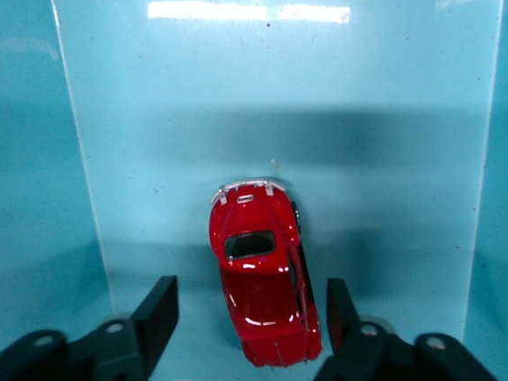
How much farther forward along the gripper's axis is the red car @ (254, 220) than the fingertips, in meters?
0.006 meters
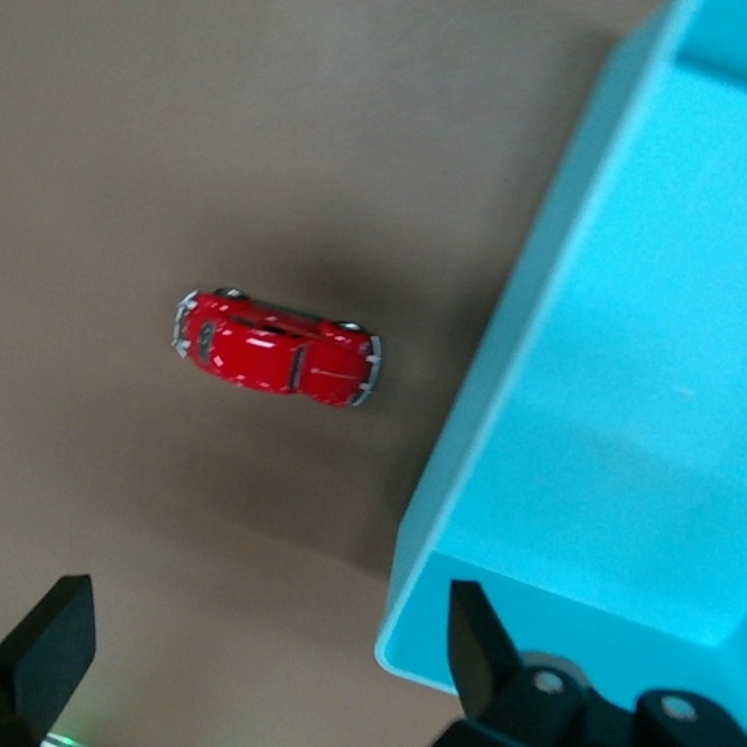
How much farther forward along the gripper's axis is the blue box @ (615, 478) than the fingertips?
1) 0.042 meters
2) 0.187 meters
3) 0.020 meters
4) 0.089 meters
2
